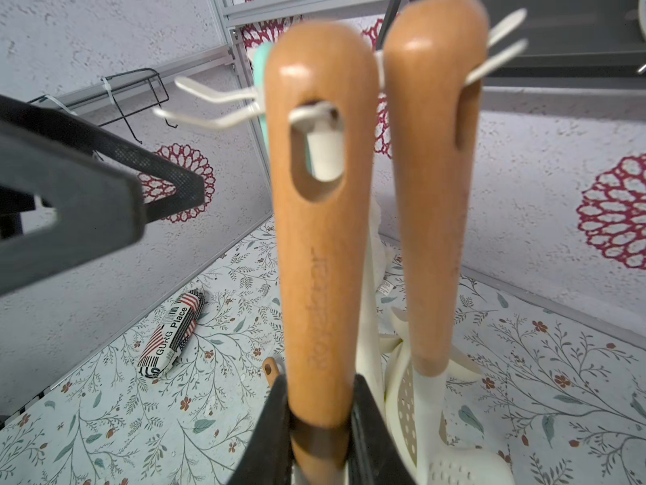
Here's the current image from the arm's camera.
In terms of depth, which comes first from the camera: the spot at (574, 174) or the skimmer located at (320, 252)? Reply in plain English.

The skimmer located at (320, 252) is nearer the lens.

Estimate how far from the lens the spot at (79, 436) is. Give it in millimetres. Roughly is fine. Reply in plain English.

Around 423 millimeters.

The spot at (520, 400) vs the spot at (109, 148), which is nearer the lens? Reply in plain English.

The spot at (109, 148) is closer.

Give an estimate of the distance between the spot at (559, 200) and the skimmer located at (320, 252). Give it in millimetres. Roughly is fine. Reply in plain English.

Close to 470 millimeters.

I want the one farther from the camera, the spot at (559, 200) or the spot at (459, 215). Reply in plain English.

The spot at (559, 200) is the farther one.

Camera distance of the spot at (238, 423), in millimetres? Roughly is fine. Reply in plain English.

Roughly 398 millimeters.

